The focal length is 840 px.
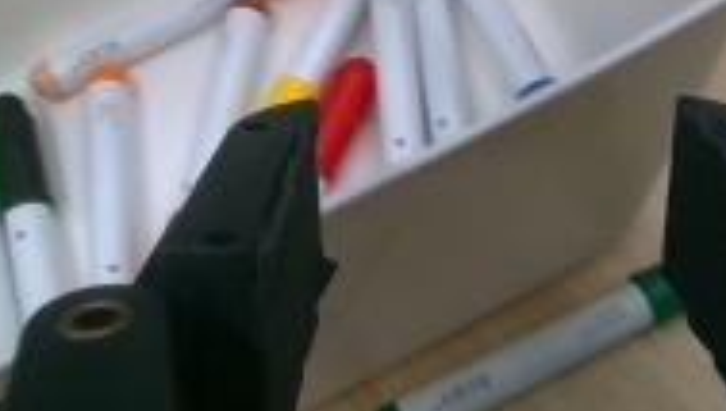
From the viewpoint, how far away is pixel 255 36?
0.301 m

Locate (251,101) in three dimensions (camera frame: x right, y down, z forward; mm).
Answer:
(-39, -37, 297)

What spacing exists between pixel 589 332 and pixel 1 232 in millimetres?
189

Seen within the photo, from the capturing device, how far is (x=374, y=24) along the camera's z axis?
289 mm

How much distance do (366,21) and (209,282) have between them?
23.9 cm

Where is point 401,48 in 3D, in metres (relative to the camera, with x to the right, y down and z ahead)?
(0.013, -0.054, 0.281)

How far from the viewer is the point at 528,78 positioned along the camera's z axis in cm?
27.6

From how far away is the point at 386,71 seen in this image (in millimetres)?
280

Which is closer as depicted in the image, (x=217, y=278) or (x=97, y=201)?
(x=217, y=278)

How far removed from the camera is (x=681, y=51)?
14.4cm

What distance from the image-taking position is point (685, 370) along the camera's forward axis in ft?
0.831

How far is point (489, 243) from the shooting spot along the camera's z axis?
0.192 m

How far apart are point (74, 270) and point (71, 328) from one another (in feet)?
0.736

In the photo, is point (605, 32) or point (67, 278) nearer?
point (605, 32)

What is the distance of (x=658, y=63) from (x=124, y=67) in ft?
0.725

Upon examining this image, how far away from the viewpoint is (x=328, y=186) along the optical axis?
10.98 inches

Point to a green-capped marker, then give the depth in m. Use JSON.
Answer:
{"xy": [528, 359], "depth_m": 0.248}
